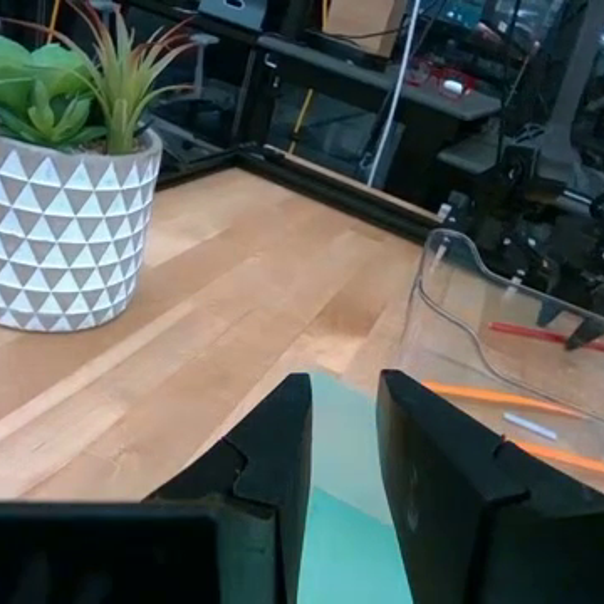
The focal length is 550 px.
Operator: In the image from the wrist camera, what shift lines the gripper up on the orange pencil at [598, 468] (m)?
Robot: Right by 0.217 meters / down by 0.194 meters
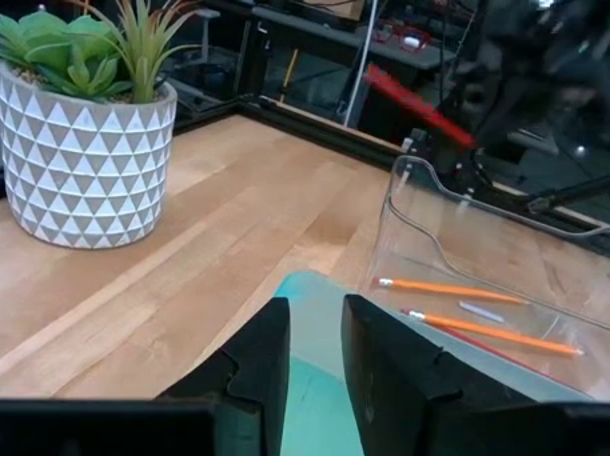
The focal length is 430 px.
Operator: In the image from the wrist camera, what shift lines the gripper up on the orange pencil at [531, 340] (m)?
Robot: Right by 0.226 meters / down by 0.165 meters
